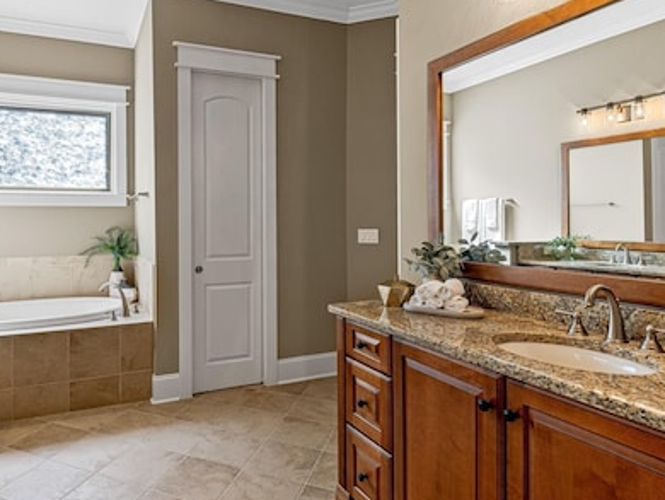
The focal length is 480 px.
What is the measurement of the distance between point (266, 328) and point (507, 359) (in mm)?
2413

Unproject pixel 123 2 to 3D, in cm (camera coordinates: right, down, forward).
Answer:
(-158, -187, 334)

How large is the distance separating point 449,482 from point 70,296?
3.52 m

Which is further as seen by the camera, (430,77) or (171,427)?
(171,427)

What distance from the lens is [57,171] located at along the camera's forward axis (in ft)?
12.5

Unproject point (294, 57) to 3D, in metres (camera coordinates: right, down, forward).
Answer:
(-0.30, -1.45, 3.52)

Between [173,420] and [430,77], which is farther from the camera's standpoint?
[173,420]

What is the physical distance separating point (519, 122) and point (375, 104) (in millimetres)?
1931

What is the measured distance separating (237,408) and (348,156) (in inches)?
79.9

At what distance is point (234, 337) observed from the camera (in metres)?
3.43

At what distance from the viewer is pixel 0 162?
3605 mm

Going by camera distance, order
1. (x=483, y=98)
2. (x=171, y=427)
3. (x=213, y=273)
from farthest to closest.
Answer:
1. (x=213, y=273)
2. (x=171, y=427)
3. (x=483, y=98)

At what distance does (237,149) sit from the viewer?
3.35 m

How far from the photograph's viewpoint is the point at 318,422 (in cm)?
298

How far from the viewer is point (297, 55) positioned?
3.54m

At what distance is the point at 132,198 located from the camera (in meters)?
4.05

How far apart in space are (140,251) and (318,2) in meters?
2.37

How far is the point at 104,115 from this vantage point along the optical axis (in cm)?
399

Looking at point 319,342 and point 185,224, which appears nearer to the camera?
point 185,224

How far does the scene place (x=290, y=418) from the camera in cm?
300

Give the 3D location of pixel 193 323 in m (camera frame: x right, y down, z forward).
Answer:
(-0.98, 0.51, 3.25)

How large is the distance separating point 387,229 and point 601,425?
9.08 ft

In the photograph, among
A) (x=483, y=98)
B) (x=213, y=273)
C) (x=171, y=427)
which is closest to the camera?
(x=483, y=98)
